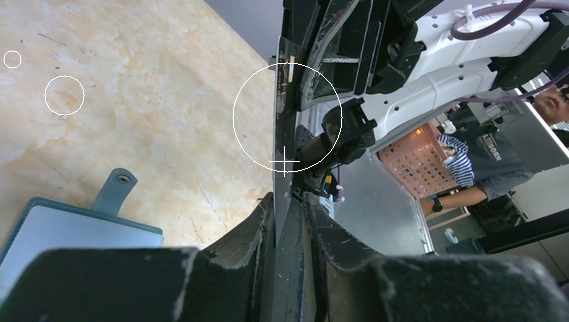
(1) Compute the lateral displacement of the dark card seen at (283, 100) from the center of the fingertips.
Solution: left: 0.3 centimetres
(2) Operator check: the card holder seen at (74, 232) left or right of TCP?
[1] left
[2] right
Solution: [1] left
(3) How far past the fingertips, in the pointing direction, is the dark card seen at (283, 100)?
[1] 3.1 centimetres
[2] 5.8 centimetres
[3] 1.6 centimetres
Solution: [1] 3.1 centimetres
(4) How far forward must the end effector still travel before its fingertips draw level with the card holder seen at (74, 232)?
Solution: 1.6 centimetres
